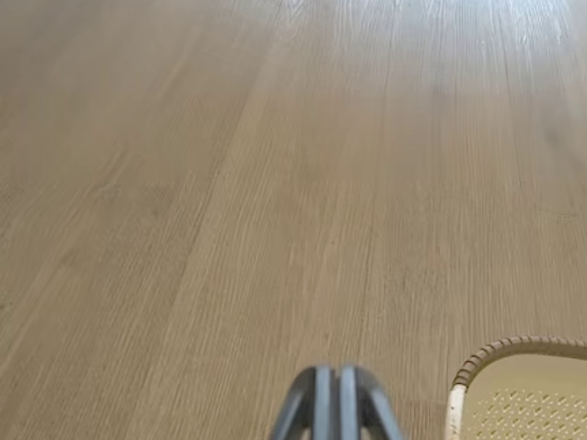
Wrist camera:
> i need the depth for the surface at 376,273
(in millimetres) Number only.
711
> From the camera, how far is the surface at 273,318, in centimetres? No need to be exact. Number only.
66
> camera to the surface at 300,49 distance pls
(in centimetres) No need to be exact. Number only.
104
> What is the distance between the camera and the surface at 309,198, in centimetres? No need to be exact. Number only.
79
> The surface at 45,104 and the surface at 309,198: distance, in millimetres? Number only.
367
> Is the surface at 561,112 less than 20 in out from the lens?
No
